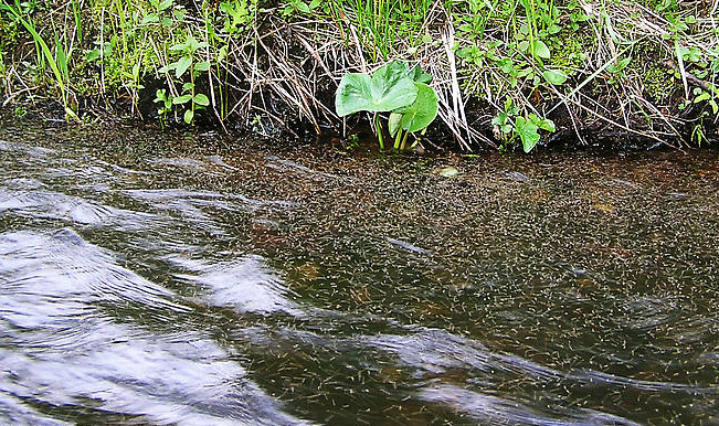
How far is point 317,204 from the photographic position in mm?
2542

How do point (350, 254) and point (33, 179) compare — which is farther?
point (33, 179)

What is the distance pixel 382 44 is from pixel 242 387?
6.78 feet

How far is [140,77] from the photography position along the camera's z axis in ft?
11.4

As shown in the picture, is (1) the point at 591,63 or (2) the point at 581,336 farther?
(1) the point at 591,63

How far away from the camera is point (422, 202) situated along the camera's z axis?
259 centimetres

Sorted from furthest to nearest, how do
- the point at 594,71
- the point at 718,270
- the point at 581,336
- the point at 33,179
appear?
the point at 594,71
the point at 33,179
the point at 718,270
the point at 581,336

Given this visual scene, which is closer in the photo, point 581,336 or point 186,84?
point 581,336

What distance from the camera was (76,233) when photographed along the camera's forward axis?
2207mm

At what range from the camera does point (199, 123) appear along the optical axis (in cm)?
344

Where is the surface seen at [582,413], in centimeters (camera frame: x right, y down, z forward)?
(42, 38, 141)

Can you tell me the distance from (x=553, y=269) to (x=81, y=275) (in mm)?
1254

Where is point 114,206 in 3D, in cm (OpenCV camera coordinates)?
(-79, -2, 244)

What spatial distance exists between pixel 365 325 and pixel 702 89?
2161 millimetres

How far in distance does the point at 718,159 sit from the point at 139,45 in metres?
2.58

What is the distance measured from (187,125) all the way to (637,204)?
1983mm

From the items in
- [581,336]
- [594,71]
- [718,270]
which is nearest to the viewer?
[581,336]

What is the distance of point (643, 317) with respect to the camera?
177 cm

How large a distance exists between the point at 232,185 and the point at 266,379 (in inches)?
51.1

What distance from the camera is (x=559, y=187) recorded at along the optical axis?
9.01ft

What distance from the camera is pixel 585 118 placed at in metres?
3.21

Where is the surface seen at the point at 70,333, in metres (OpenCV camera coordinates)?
(-0.63, 0.26, 1.66)

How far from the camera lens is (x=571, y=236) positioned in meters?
2.28
